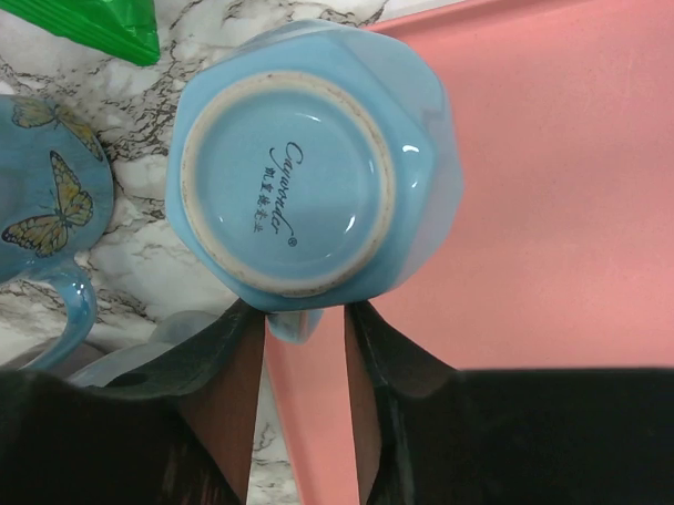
Question: right or left: where does the pink tray near 552,272 have to go to get to the butterfly mug near 37,167?
Answer: left

Question: Starting at the butterfly mug near 37,167 in the picture, would you move down or up to reach the pink tray near 552,272?
Answer: down

